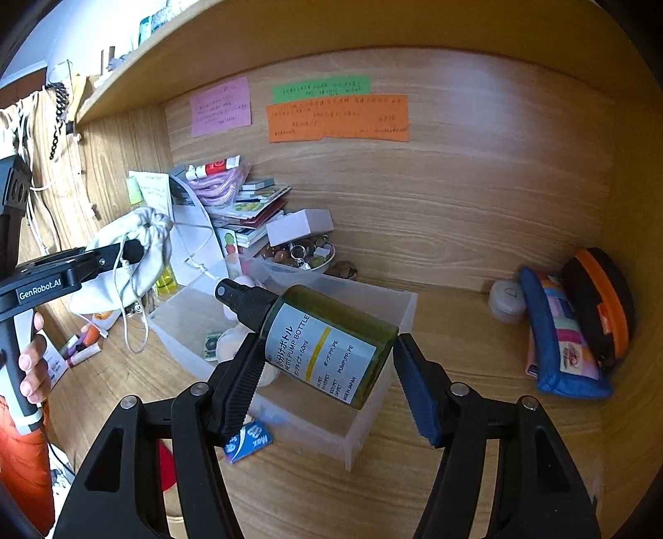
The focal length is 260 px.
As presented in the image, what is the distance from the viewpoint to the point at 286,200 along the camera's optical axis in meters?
0.397

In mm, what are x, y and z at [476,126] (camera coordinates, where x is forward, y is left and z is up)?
(235, -182, 183)

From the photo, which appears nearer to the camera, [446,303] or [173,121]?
[446,303]

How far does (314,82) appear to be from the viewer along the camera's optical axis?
0.276 metres

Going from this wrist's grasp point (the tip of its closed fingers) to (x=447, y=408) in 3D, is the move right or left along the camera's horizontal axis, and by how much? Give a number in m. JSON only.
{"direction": "right", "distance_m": 0.036}

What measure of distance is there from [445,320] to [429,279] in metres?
0.083

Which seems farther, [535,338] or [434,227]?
[434,227]

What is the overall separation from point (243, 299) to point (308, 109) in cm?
30.6

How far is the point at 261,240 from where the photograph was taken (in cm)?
36.4

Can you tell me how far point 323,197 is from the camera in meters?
0.373

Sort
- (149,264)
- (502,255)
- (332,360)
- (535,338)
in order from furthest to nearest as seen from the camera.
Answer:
1. (502,255)
2. (535,338)
3. (149,264)
4. (332,360)

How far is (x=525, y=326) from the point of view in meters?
0.278

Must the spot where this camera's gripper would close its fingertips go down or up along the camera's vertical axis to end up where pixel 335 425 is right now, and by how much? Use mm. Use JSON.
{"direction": "down", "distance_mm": 103}

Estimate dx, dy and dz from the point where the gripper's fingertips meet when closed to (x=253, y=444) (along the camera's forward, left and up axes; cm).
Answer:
(5.8, 6.8, -11.5)

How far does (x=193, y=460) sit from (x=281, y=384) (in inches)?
8.66

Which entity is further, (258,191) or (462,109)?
(258,191)

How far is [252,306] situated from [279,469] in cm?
16.6

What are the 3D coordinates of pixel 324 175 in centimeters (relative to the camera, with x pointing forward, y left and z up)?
(35.4, 0.5, 14.7)

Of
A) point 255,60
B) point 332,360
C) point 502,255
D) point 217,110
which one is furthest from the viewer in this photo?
point 217,110

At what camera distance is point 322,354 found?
3.64 inches

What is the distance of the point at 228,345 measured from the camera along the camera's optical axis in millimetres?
226

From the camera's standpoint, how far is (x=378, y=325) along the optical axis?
0.322 ft

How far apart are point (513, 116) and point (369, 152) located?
204 millimetres

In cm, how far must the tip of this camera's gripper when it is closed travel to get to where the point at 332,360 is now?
3.8

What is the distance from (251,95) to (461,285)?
1.448 ft

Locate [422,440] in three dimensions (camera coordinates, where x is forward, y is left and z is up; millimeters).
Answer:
(188, -86, -150)

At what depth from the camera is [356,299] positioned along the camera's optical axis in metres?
0.280
